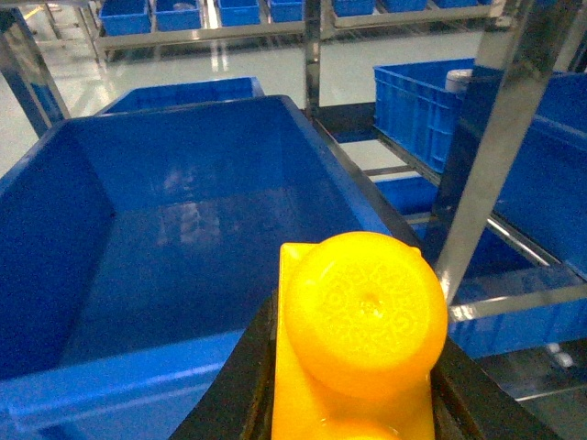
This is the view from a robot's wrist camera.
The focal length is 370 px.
Prompt: Give the depth of point x=368, y=372 relative to the camera. [centimeters]
Response: 6.2

Prompt: What's the depth to point x=182, y=207 in centimeters?
Response: 64.5

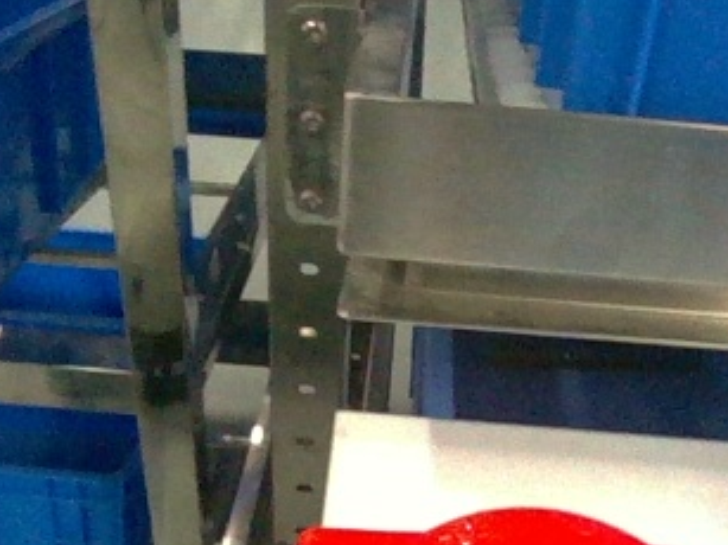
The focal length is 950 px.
Prompt: Give the depth of point x=143, y=280 relative to the camera. [centimeters]
Response: 54.6

Prompt: What's the depth to point x=330, y=195 in centimeters?
Response: 56.0

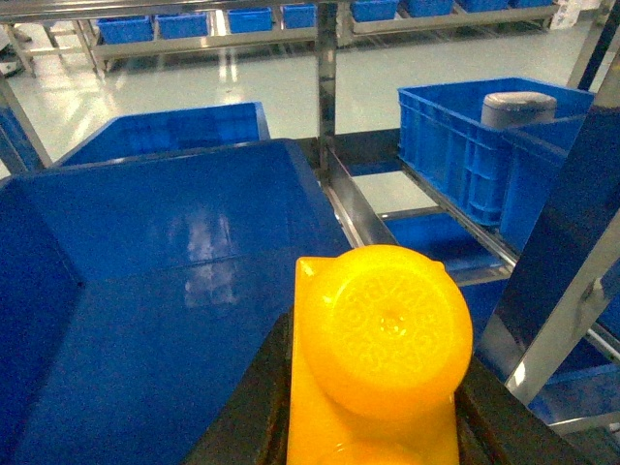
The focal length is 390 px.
Prompt: Give the depth of the yellow block @ x=382, y=358 relative to the camera. [centimeters]
Response: 6.3

Prompt: What's the depth to point x=89, y=310 in centimeters?
Response: 50.8

